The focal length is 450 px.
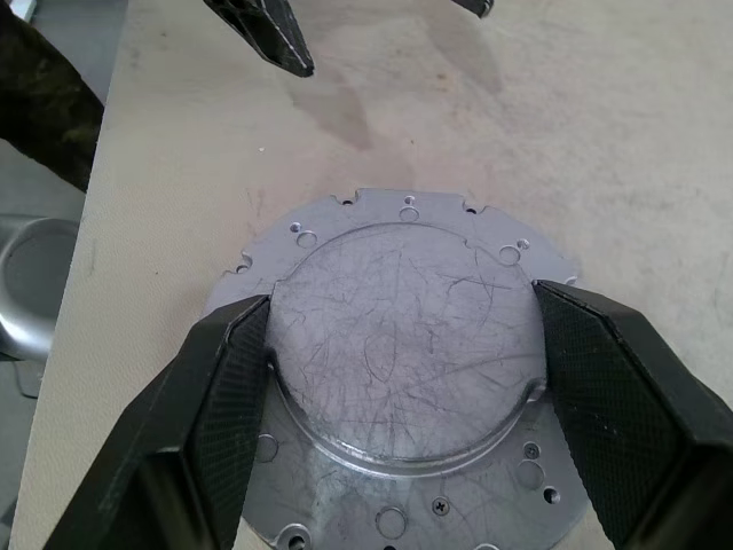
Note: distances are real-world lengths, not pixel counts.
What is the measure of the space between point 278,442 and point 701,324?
0.458 feet

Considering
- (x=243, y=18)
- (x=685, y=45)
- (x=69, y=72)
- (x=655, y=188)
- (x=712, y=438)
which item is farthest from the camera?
(x=69, y=72)

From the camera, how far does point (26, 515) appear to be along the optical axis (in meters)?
0.114

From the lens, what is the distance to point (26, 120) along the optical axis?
1.898 ft

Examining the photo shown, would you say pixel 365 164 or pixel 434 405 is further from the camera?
pixel 365 164

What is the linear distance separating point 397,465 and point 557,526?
2.9 cm

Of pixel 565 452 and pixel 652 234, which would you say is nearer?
pixel 565 452

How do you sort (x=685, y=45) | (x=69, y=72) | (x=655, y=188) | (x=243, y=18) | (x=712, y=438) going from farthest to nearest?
1. (x=69, y=72)
2. (x=685, y=45)
3. (x=655, y=188)
4. (x=243, y=18)
5. (x=712, y=438)

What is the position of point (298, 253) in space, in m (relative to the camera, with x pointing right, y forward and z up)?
(-0.015, 0.109, 0.006)

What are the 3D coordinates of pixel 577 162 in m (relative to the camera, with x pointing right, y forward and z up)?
(0.087, 0.179, 0.046)

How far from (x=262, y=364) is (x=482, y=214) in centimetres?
6.5

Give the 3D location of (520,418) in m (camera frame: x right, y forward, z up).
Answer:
(0.032, 0.088, -0.028)

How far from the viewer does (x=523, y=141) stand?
0.184 meters

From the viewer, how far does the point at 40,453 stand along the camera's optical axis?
4.76 inches

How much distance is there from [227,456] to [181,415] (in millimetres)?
13

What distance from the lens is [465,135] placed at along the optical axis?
0.184 metres

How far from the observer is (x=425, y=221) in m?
0.113

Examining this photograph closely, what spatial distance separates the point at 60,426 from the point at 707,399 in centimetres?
14.6

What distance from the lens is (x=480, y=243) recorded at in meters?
0.109

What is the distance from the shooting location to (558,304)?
90mm

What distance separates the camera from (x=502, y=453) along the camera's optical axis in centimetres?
8.4

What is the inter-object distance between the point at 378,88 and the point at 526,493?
16.9 cm

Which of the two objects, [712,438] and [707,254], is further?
[707,254]
